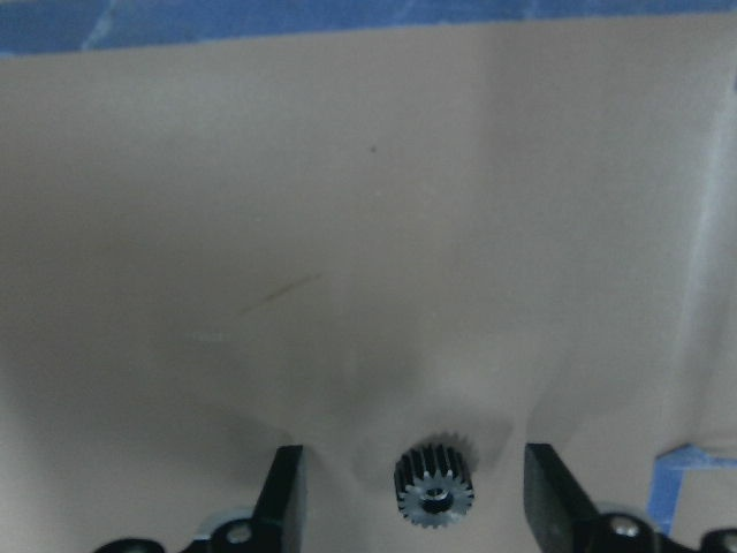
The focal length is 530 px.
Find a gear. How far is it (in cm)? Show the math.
Location: (433, 486)
Opposite edges: (425, 446), (441, 525)
Size in the image = √((441 - 425)² + (525 - 446)²) = 81 px
Physical size ≈ 2.2 cm
Depth = focal length × physical size / size in the image = 530 × 2.2 / 81 = 14.4 cm
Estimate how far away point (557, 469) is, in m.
0.135
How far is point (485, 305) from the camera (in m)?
0.137
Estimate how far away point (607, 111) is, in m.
0.119
